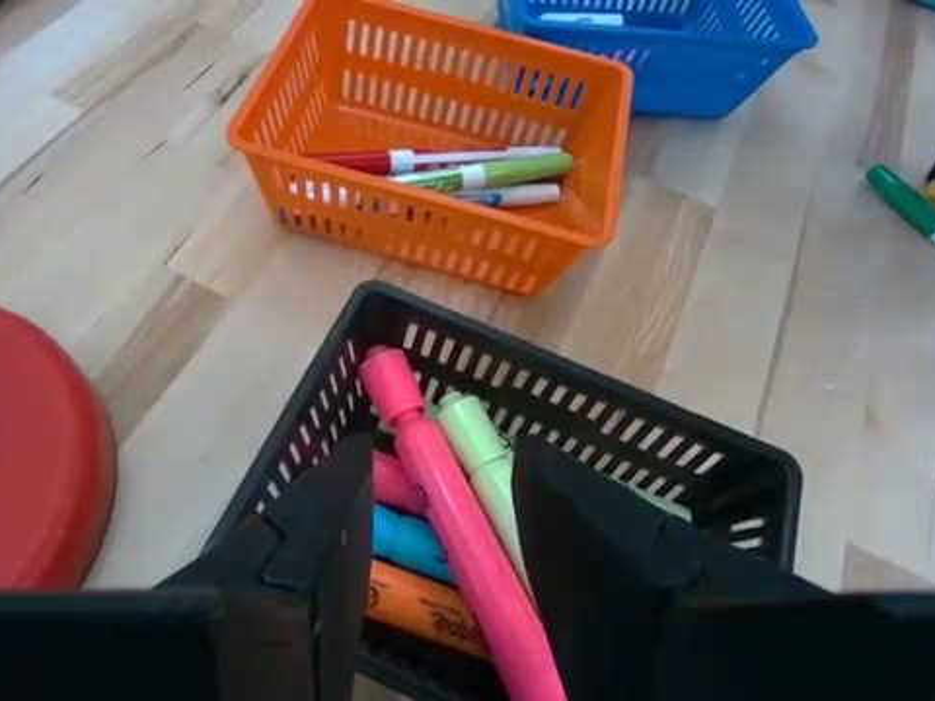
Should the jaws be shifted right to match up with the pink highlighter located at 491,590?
Yes.
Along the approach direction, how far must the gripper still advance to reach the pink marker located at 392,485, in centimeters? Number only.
9.3
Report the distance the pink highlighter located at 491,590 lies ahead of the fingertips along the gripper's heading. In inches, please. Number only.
2.2
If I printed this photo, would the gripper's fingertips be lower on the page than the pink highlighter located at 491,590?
No.
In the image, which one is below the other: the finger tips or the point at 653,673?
The point at 653,673.
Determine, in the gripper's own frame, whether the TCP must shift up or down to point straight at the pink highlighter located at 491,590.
down
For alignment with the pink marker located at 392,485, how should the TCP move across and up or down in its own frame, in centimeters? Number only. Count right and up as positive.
(-0.9, -6.1)
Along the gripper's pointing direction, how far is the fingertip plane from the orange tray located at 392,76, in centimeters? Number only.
24.8
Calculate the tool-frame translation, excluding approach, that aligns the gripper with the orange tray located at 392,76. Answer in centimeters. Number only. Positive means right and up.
(-1.0, 8.0)
